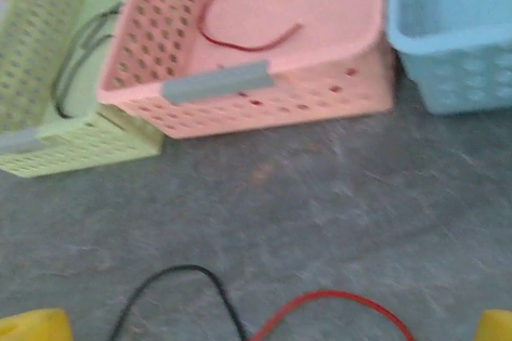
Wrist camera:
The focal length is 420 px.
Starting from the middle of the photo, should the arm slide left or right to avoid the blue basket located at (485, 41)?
left
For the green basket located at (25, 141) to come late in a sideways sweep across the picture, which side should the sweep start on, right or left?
right
